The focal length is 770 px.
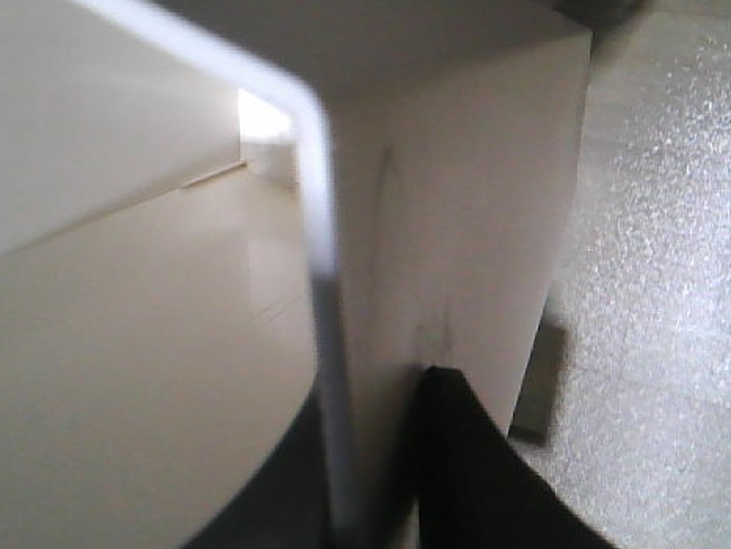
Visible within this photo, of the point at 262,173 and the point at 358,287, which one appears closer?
the point at 358,287

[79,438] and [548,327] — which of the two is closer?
[79,438]

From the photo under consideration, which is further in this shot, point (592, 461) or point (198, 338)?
point (592, 461)

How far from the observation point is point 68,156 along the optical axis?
36.9cm

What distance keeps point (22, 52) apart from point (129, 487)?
181mm

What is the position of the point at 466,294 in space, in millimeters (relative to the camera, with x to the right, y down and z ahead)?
(19, 4, 145)

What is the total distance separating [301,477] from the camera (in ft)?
0.284

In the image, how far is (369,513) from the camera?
4.15 inches

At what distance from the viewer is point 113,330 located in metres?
0.375

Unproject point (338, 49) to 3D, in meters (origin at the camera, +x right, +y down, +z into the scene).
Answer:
(-0.003, -0.025, 0.087)

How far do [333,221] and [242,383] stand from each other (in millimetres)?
237

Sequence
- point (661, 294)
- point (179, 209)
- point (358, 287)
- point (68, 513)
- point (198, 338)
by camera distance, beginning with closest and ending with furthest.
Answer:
1. point (358, 287)
2. point (68, 513)
3. point (198, 338)
4. point (179, 209)
5. point (661, 294)

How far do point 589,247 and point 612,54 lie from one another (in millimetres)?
185

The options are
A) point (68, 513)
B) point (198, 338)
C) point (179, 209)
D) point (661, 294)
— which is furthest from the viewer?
point (661, 294)

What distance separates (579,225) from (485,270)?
0.616m

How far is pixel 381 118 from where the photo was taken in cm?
8.2

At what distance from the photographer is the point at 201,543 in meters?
0.076

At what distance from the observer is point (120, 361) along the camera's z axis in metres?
0.349

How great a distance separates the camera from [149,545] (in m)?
0.249

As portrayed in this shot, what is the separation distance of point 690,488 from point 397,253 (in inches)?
29.11

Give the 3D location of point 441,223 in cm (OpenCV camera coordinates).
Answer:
(1.2, -0.8, 11.6)

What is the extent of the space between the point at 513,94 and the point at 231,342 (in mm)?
204

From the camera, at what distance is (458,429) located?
0.097m
